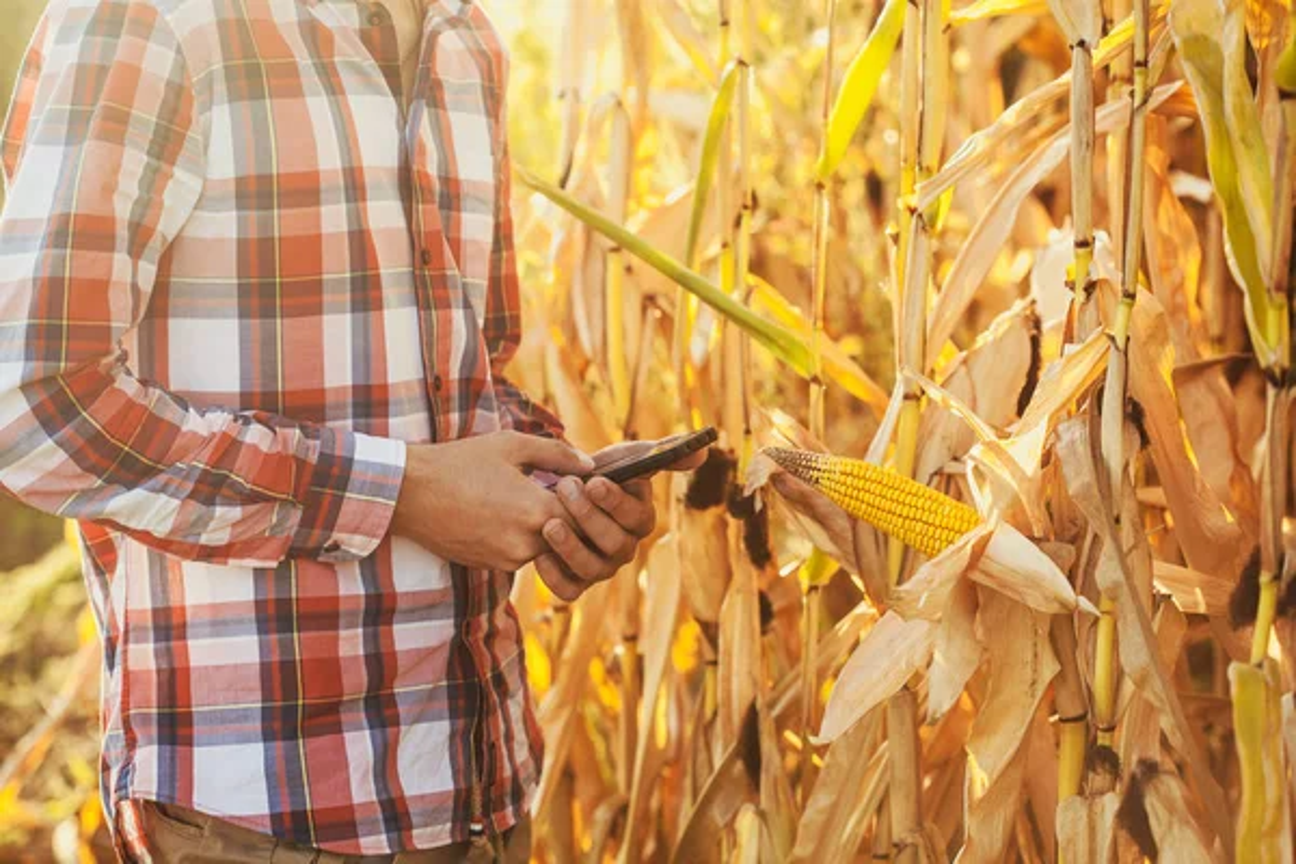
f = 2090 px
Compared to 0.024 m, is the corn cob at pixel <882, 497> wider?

yes

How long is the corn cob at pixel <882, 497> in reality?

0.19 m

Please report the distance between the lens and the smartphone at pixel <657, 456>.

1.79 m

